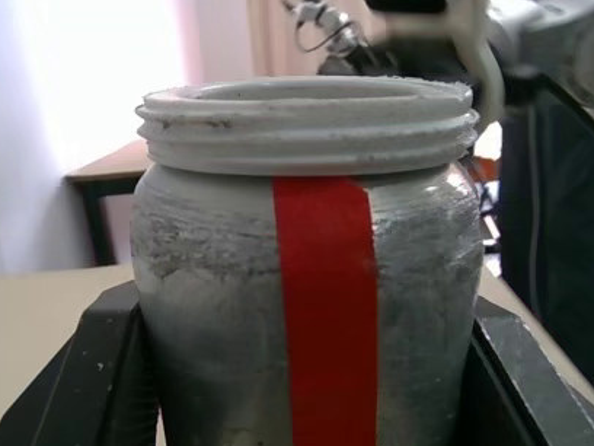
**Question:** Find the depth of pixel x=481, y=337. [inches] A rough figure will do. Answer in JSON.
**Answer:** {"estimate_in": 3}

**Question:** What's the distance between pixel x=406, y=124 and pixel x=481, y=337, in inches? A rough figure will do. Answer in JSON.
**Answer:** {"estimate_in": 1}

**Question:** Estimate depth: pixel x=136, y=391. [inches] A rough figure will do. Answer in JSON.
**Answer:** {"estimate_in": 3}

**Question:** What is the distance between the camera and pixel x=152, y=413, in inches? A rough figure will do. Answer in JSON.
**Answer:** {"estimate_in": 3}

**Question:** Determine whether pixel x=387, y=319 is positioned at a distance of less than 4 inches from the camera. Answer in JSON.
**Answer:** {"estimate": true}

